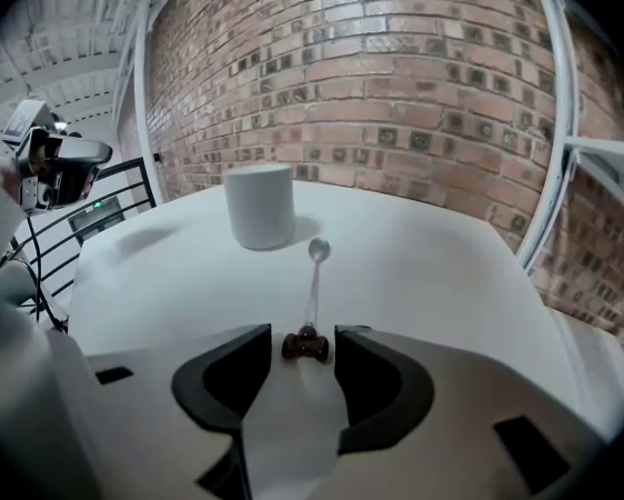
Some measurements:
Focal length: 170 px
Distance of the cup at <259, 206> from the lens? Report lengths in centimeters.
Depth: 16.3 centimeters.
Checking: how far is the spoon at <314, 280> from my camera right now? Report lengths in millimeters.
That's 158 millimeters.
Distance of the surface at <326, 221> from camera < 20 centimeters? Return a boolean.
False
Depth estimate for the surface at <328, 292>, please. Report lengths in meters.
Roughly 0.147 meters.
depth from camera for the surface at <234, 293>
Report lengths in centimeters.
Estimated at 14.0 centimeters.
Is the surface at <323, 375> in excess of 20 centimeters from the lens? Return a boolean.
False
